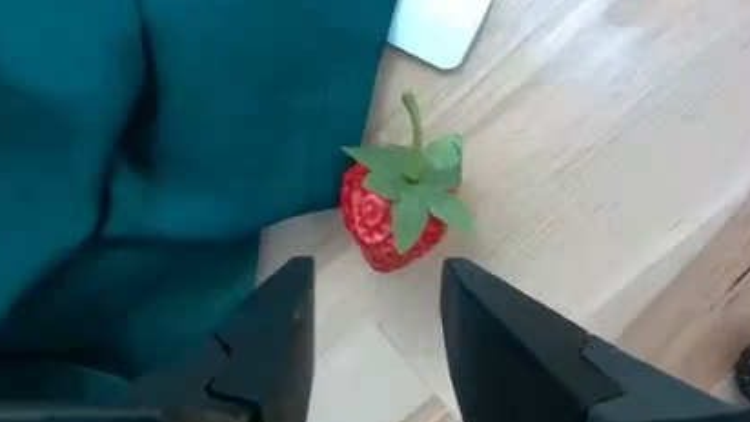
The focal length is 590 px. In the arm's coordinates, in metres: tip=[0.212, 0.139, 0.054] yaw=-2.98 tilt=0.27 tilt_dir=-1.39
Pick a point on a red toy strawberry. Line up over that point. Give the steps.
Red toy strawberry: pixel (401, 206)
Where the gripper would land: (376, 246)
Error right in the image ≈ 0.006 m
Error up in the image ≈ 0.010 m
Image right, in the arm's axes = (cos(yaw), sin(yaw)) = (cos(-2.98), sin(-2.98)) = (-0.987, -0.161)
Image up, in the arm's axes = (-sin(yaw), cos(yaw)) = (0.161, -0.987)
Move = error right × image right + error up × image up = 0.006 × (-0.987, -0.161) + 0.010 × (0.161, -0.987) = (-0.004, -0.011) m
Goal = tip + move = (0.212, 0.139) + (-0.004, -0.011) = (0.208, 0.128) m
Length of the move = √((-0.004)² + (-0.011)²) = 0.012 m
Lined up to begin with (within 0.02 m)? 0.012 < 0.02, so yes
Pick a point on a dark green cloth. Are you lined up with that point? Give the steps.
Dark green cloth: pixel (66, 31)
Where the gripper would land: (376, 246)
Error right in the image ≈ -0.085 m
Error up in the image ≈ 0.057 m
Image right, in the arm's axes = (cos(yaw), sin(yaw)) = (cos(-2.98), sin(-2.98)) = (-0.987, -0.161)
Image up, in the arm's axes = (-sin(yaw), cos(yaw)) = (0.161, -0.987)
Move = error right × image right + error up × image up = -0.085 × (-0.987, -0.161) + 0.057 × (0.161, -0.987) = (0.093, -0.043) m
Goal = tip + move = (0.212, 0.139) + (0.093, -0.043) = (0.305, 0.096) m
Length of the move = √(0.093² + (-0.043)²) = 0.102 m
Lined up (within 0.02 m)? 0.102 ≥ 0.02, so no
